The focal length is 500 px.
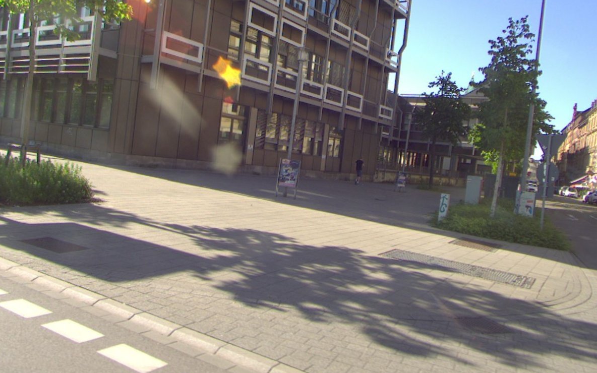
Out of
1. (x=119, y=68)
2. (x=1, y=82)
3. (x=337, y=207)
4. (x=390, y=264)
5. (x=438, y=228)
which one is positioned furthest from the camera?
(x=1, y=82)

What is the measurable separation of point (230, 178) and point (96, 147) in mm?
5941

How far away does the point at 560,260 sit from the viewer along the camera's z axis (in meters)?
11.3

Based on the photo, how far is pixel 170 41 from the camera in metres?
21.6

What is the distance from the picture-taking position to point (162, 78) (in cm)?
2149

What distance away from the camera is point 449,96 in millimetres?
38046

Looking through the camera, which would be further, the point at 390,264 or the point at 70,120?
the point at 70,120

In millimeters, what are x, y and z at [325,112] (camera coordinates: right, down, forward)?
(1733, -4679, 32428)

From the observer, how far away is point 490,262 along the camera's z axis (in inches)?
375

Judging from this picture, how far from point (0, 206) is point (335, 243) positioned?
20.7 ft

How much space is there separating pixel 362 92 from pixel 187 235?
2725cm

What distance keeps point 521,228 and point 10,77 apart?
76.9 ft

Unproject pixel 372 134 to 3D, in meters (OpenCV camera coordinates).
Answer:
(5.61, -3.80, 38.06)

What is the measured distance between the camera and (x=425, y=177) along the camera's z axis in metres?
48.2

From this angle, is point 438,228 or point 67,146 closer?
point 438,228

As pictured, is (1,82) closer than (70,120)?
No

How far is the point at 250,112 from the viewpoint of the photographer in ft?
86.9

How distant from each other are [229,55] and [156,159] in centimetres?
595

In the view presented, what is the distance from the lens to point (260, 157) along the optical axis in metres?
27.6

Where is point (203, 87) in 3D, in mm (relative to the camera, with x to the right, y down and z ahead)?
(-4530, -4568, 23466)

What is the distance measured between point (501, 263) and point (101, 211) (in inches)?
308

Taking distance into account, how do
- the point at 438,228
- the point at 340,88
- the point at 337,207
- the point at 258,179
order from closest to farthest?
1. the point at 438,228
2. the point at 337,207
3. the point at 258,179
4. the point at 340,88

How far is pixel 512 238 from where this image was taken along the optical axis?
13.0 m
